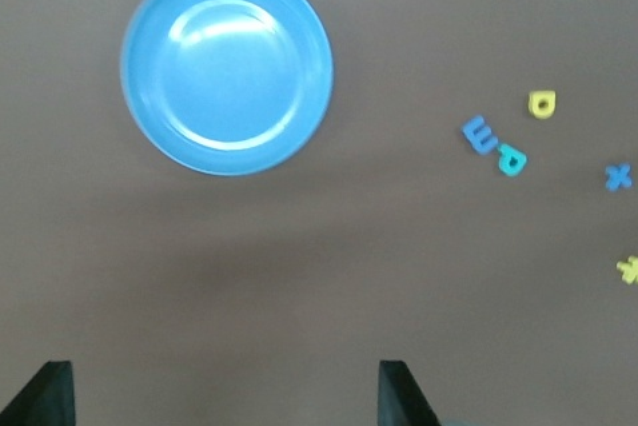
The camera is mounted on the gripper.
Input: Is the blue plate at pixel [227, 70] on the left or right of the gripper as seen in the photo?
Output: Left
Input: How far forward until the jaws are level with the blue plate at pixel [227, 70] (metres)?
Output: 0.352 metres
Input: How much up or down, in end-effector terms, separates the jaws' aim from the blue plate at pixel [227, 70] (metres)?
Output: 0.135 metres up
